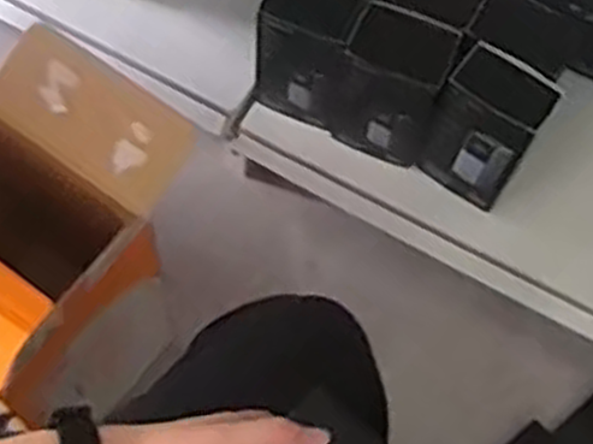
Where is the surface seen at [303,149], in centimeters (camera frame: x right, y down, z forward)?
(0.9, -9.4, 125.3)

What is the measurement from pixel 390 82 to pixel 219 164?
1.051 ft

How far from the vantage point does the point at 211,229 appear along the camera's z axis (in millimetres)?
1245

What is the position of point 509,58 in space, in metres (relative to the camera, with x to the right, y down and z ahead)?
(0.219, -0.169, 0.996)

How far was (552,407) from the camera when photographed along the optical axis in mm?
1235

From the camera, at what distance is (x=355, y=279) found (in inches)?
49.58

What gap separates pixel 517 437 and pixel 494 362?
0.314ft

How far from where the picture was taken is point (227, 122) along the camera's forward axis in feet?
3.81

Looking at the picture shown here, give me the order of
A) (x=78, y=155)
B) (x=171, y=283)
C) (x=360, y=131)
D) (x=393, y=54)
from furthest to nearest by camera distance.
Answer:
(x=171, y=283)
(x=360, y=131)
(x=393, y=54)
(x=78, y=155)

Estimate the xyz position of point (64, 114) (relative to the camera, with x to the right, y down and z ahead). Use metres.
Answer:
(-0.217, -0.100, 0.895)

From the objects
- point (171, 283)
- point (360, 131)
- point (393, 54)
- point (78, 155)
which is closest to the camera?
point (78, 155)

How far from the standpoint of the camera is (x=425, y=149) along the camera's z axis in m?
1.08

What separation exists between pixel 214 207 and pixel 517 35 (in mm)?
449

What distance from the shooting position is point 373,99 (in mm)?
1054

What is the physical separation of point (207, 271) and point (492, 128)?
429mm

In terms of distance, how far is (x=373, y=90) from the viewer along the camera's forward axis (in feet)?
3.37

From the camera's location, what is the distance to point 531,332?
4.098 ft

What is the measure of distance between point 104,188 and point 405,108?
343mm

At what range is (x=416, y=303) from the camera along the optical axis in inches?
49.60

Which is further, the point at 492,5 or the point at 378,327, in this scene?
the point at 378,327

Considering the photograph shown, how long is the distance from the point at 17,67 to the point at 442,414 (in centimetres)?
68.4

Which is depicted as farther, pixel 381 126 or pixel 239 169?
pixel 239 169

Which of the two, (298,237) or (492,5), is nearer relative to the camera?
(492,5)
